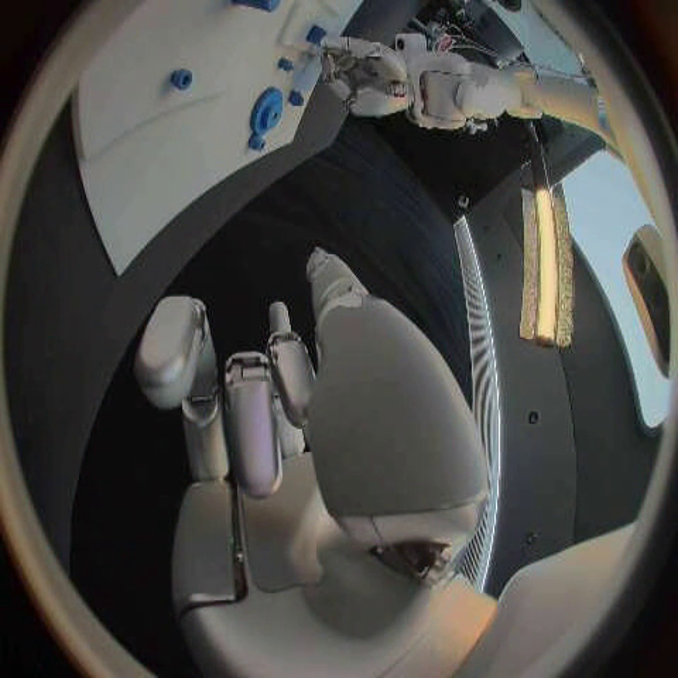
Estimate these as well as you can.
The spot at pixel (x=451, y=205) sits 7.8 feet from the camera.
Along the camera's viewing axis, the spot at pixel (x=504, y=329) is 4.2 feet out.
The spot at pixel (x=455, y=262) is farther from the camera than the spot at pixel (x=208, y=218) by 5.5 feet.
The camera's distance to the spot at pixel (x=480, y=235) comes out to 6.3 feet.
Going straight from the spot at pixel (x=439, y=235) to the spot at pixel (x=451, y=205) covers 3.5 feet.
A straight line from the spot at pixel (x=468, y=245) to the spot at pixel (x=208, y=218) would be 9.4 feet long.
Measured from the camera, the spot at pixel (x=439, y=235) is 6.2 feet away.
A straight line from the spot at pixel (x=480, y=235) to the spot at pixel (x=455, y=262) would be 2.0 feet long.
